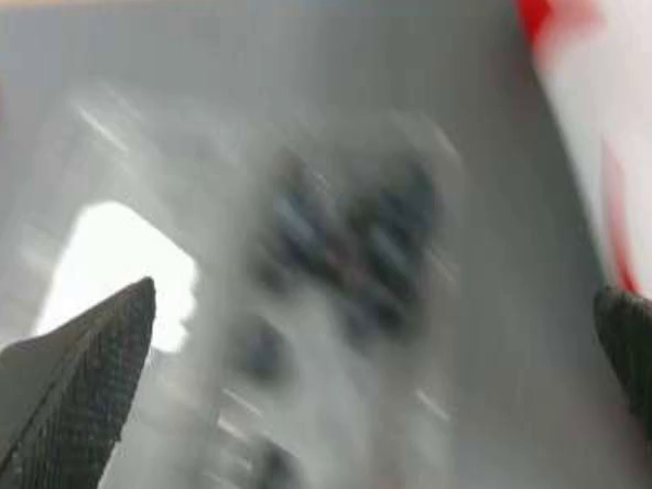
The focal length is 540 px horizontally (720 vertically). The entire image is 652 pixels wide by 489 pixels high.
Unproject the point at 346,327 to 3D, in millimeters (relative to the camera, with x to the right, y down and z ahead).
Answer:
(9, 28, 237)

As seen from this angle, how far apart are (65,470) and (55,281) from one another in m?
0.189

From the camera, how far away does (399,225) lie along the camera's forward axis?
260 mm

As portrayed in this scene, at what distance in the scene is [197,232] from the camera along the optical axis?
0.864ft

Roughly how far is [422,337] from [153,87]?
0.629ft

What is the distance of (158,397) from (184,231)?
6.6cm

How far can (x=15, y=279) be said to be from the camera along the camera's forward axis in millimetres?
256

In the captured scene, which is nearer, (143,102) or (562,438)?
(562,438)

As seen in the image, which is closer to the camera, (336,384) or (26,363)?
(26,363)

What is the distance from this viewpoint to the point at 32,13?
34.8cm

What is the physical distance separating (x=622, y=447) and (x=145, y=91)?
0.277 m

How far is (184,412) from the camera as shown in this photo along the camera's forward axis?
222mm

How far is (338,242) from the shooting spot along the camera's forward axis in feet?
0.845

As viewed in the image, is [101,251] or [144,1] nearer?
[101,251]

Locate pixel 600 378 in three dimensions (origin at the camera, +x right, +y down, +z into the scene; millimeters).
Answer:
(116, 42, 220)

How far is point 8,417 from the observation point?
0.077 metres

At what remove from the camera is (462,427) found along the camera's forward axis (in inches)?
8.38

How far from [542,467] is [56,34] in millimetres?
332

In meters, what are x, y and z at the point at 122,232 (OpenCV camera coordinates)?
(-0.101, -0.004, 0.264)

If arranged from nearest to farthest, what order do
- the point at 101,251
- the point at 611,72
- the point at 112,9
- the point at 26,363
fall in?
the point at 26,363 → the point at 611,72 → the point at 101,251 → the point at 112,9

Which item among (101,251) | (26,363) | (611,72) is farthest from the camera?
(101,251)

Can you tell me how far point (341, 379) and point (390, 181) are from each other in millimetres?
87

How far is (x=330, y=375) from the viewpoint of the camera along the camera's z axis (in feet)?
0.743
